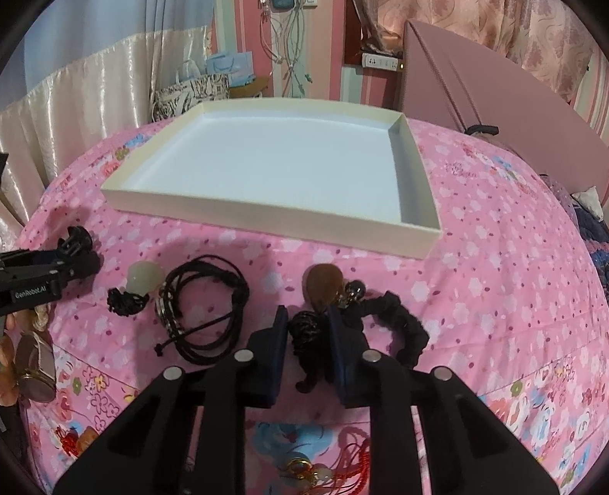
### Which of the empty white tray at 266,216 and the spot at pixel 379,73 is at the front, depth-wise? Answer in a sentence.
That would be the empty white tray at 266,216.

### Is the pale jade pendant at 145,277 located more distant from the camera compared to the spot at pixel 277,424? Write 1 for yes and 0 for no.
1

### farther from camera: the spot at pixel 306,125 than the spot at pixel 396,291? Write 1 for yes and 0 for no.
1

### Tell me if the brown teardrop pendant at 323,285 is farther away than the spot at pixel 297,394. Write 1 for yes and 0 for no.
1

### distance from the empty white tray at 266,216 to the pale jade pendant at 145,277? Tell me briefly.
About 10.4 centimeters, straight-line.

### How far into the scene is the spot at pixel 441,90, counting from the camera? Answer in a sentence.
Its depth is about 64.1 centimeters.

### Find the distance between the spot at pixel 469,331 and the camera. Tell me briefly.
Around 12.7 centimeters.

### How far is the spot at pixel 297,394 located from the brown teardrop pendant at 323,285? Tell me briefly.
Approximately 6.7 centimeters.

